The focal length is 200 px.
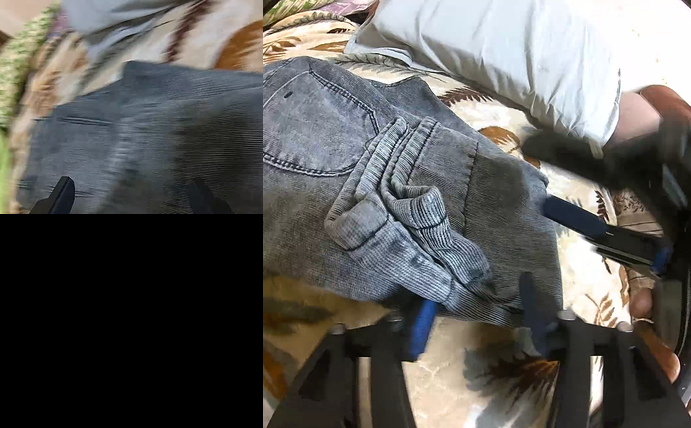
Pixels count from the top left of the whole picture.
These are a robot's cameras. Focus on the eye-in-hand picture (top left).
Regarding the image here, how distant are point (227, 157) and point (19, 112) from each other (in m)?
0.60

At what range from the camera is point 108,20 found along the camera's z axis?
0.33 m

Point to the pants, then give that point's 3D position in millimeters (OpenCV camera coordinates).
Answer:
(192, 147), at (49, 32, 156)

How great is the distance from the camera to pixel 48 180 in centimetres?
24.8

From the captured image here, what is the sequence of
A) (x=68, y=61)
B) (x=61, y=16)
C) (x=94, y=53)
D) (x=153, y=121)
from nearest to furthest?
(x=153, y=121)
(x=94, y=53)
(x=68, y=61)
(x=61, y=16)

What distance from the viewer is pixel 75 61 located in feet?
1.54

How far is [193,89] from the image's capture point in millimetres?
188

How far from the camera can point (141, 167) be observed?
0.576 ft

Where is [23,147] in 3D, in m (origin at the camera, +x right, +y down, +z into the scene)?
(-0.268, 0.096, 0.453)

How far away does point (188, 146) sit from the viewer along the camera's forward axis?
159 millimetres

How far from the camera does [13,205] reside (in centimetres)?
36.9

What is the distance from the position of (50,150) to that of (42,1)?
2.934ft

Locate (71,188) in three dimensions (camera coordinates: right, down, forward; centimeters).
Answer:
(-3.2, 4.3, 10.0)

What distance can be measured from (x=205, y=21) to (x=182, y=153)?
0.18 m

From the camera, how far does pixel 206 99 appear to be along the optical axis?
17.1cm

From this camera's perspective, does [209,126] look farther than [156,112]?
No

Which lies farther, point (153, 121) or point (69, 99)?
point (69, 99)

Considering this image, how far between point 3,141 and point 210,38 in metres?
0.61
